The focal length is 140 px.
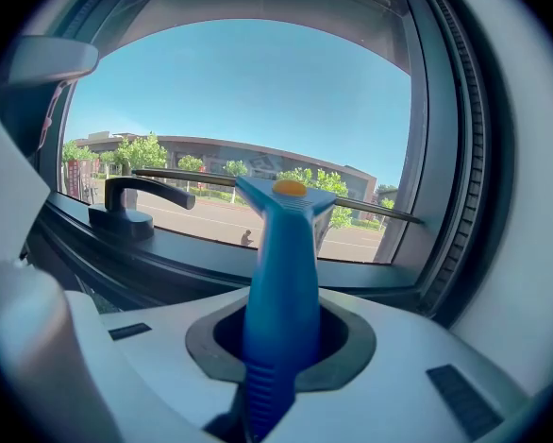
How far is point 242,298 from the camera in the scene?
0.244 feet

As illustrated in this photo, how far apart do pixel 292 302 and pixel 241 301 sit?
28 mm

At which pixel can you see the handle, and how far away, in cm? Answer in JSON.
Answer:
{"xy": [281, 283], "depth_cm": 6.9}

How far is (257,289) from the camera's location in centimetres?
7.0

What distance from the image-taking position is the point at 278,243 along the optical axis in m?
0.080

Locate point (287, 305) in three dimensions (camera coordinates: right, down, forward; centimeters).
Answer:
(0.5, 4.1, 6.4)

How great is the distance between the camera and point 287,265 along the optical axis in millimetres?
74

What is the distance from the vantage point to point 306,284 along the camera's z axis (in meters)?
0.071

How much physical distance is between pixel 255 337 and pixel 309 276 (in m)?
0.041

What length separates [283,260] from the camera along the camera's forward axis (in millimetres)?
75

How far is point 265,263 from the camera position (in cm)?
7.5

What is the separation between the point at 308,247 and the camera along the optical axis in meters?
0.081

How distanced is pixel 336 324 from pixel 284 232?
0.057m

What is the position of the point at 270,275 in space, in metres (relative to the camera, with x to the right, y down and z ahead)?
(-0.003, 0.028, 0.071)

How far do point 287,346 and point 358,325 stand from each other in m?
0.034
